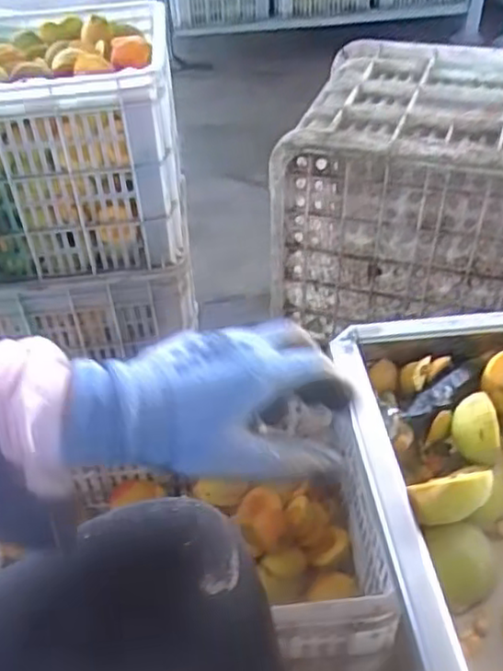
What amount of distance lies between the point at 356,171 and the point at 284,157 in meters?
0.08

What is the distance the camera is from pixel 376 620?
0.58 metres

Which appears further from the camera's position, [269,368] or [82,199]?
[82,199]

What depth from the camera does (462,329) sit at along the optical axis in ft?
1.89

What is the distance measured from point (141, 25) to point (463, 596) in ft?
3.37

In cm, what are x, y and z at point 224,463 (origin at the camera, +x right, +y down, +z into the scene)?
(-1.4, 6.8, 33.2)

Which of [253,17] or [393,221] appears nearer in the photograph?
[393,221]

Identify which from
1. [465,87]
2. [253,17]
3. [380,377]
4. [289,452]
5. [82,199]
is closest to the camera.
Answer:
[289,452]

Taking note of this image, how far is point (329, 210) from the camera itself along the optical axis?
0.78m

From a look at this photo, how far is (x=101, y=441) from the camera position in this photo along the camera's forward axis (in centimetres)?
31.8

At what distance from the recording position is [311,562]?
0.82 metres

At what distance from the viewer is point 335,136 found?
2.387 feet

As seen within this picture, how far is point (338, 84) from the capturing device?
0.87 metres

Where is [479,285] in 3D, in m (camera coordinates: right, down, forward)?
(0.253, -0.046, 0.762)

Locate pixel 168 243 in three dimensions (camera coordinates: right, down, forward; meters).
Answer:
(-0.124, -0.124, 1.010)

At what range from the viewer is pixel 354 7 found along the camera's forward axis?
2.60 meters

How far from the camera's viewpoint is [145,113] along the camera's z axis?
90.9cm

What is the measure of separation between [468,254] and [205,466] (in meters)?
0.51

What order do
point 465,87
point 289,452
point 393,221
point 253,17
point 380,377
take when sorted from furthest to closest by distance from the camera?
point 253,17 > point 465,87 > point 393,221 > point 380,377 > point 289,452

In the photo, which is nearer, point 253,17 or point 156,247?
point 156,247

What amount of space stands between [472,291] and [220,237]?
1.11m

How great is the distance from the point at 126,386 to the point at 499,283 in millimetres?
549

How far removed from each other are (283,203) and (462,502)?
465mm
